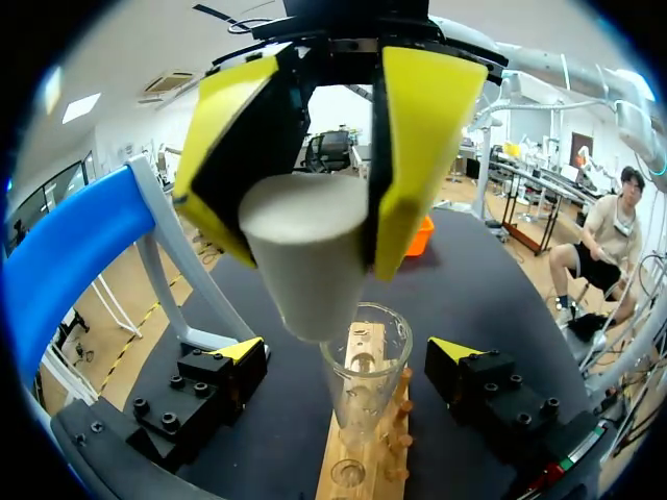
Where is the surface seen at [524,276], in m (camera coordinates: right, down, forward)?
(0.382, 0.034, 0.352)

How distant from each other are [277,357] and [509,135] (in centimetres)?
634.6

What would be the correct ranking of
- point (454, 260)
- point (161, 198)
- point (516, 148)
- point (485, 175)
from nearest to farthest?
1. point (161, 198)
2. point (454, 260)
3. point (485, 175)
4. point (516, 148)

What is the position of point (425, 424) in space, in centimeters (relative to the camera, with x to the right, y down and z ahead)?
(8.7, 17.5, 17.6)

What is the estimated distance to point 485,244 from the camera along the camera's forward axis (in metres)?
0.462

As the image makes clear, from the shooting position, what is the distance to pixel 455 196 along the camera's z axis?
3.040 meters

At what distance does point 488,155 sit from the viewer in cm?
175.6

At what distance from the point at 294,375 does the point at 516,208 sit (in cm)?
389.8

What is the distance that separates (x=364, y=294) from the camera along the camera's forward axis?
35.4 cm

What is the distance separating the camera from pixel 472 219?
1.904ft

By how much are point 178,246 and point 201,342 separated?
17.5 cm

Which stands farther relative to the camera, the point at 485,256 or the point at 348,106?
the point at 348,106

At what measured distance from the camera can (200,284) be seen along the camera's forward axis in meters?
0.183

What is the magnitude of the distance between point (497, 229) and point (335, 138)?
249.3 cm

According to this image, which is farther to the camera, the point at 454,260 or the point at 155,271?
the point at 454,260

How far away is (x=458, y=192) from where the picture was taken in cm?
322.9

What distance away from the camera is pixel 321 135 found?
2.376 metres

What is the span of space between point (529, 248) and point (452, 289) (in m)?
2.267

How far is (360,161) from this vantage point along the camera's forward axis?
155.6 centimetres

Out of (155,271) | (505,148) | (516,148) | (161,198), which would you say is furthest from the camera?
(505,148)

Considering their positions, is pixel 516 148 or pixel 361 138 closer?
pixel 516 148

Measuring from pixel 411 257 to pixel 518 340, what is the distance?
261mm

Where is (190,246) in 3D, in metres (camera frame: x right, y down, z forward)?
(-0.148, -0.014, 0.175)
